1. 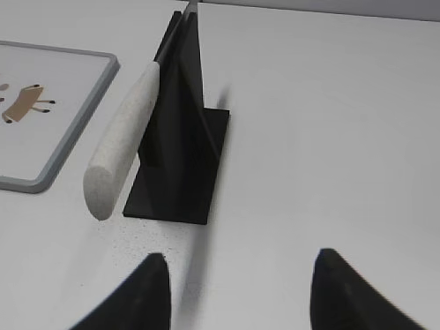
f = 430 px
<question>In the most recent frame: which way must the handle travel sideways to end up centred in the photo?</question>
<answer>right</answer>
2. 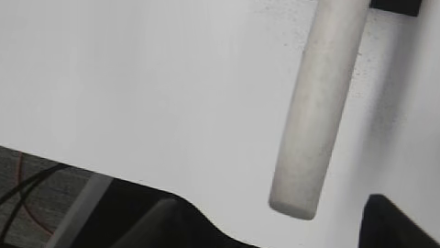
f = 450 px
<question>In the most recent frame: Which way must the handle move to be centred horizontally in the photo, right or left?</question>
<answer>left</answer>
